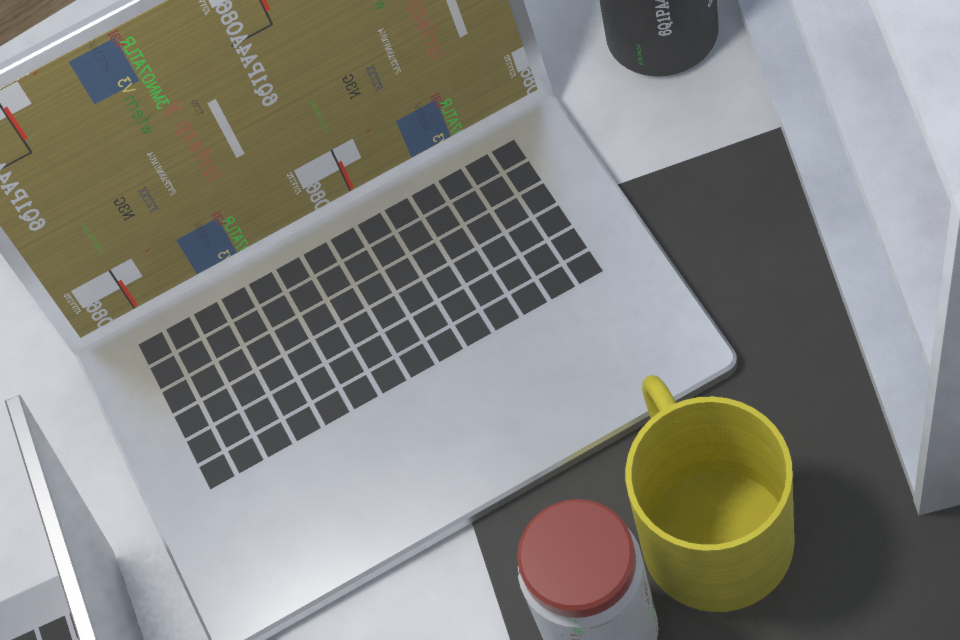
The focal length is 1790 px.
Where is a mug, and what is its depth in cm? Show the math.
Position in the image: (711, 499)
Endpoints: (628, 493), (792, 493)
Size in pixels = 792 - 628 = 164 px
Actual size: about 8.4 cm
Distance from the camera = focal length * actual size / size in pixels = 1790 * 8.4 / 164 = 91.7 cm
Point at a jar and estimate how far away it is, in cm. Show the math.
Position in the image: (585, 575)
Endpoints: (523, 591), (642, 562)
Size in pixels = sqrt((642 - 523)^2 + (591 - 562)^2) = 122 px
Actual size: about 6.1 cm
Distance from the camera = focal length * actual size / size in pixels = 1790 * 6.1 / 122 = 89.5 cm
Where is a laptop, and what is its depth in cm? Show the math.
Position in the image: (331, 278)
Endpoints: (86, 377), (562, 107)
Size in pixels = sqrt((562 - 86)^2 + (377 - 107)^2) = 547 px
Actual size: about 33.7 cm
Distance from the camera = focal length * actual size / size in pixels = 1790 * 33.7 / 547 = 110.3 cm
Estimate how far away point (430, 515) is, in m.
1.008
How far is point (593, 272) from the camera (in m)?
1.062
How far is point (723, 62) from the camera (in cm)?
113.3
